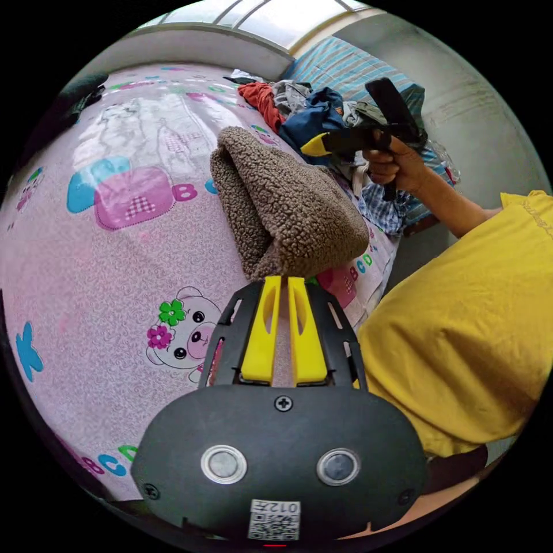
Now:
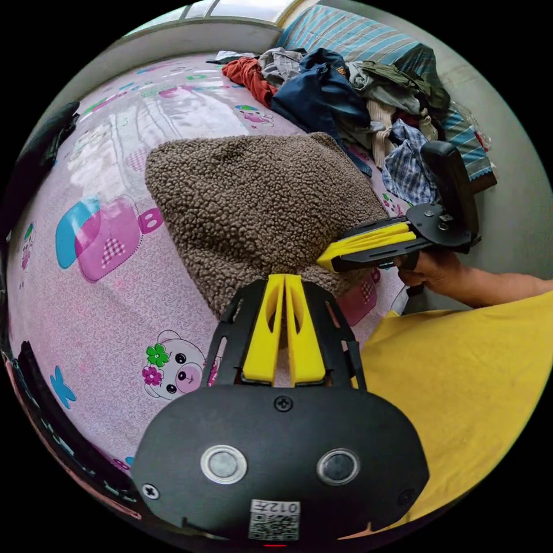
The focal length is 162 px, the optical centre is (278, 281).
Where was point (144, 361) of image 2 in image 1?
[154, 318]
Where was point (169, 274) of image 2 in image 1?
[199, 238]
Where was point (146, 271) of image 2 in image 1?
[175, 231]
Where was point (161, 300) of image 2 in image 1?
[187, 259]
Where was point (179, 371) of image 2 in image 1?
[194, 331]
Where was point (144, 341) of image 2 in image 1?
[160, 296]
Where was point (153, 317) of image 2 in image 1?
[176, 273]
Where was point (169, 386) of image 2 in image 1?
[177, 350]
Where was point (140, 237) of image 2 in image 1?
[172, 202]
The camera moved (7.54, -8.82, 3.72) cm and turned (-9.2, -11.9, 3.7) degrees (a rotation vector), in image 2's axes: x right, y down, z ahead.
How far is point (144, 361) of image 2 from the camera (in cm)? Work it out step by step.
In image 1: (154, 318)
Lens distortion: too large to triangulate
Depth: about 16.7 cm
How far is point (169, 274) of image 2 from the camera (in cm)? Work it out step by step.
In image 1: (199, 238)
Lens distortion: too large to triangulate
Depth: about 20.1 cm
